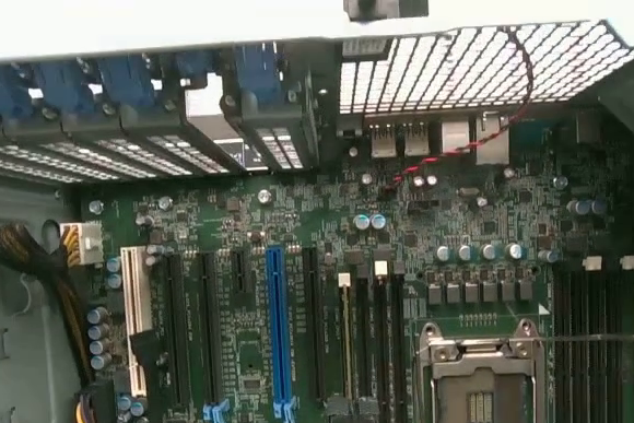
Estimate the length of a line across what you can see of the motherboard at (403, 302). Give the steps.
Real size ≈ 30.2 cm
Edges: (88, 316), (605, 294)
Size in the image = sqrt((605 - 88)^2 + (316 - 294)^2) = 517 px
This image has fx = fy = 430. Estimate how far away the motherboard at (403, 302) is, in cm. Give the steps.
Depth = focal length * real size / size in the image = 430 * 30.2 / 517 = 25.1 cm
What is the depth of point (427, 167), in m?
0.248
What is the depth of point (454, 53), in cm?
14.6
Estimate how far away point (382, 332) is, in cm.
25.3
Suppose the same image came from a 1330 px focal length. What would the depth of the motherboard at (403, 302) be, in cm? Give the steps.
Depth = focal length * real size / size in the image = 1330 * 30.2 / 517 = 77.7 cm
